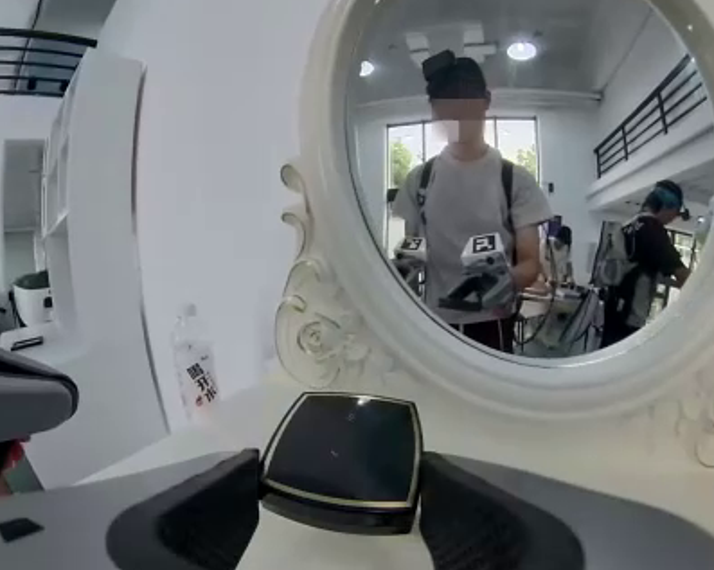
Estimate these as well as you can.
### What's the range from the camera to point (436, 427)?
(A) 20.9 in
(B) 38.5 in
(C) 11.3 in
(C)

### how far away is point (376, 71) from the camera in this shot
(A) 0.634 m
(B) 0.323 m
(B)

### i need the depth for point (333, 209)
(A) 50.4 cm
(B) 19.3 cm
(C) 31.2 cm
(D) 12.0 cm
(C)

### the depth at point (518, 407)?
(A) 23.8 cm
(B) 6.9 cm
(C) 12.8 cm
(A)

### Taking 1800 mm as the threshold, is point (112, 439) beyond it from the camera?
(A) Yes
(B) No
(B)

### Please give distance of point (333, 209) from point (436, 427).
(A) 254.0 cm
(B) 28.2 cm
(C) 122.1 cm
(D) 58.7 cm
(B)

